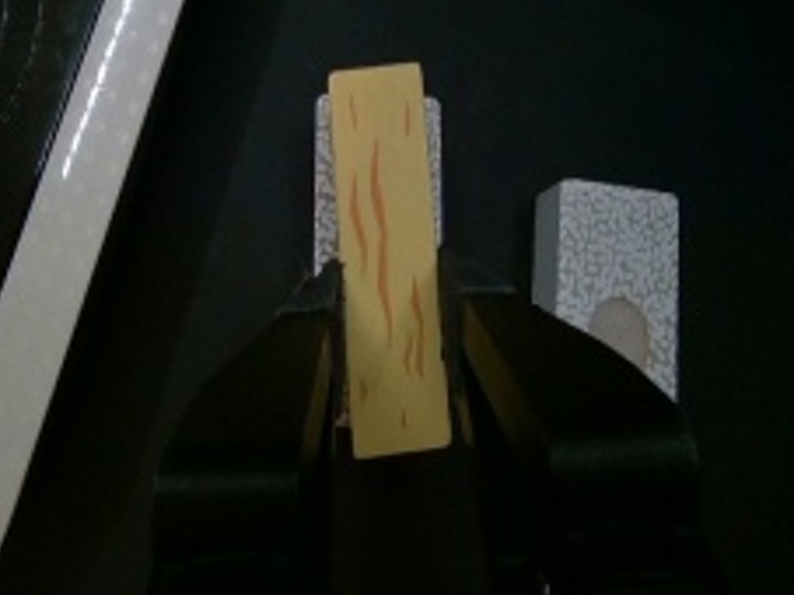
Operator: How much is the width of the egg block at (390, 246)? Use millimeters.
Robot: 23 mm
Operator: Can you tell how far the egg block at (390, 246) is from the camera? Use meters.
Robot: 0.135 m
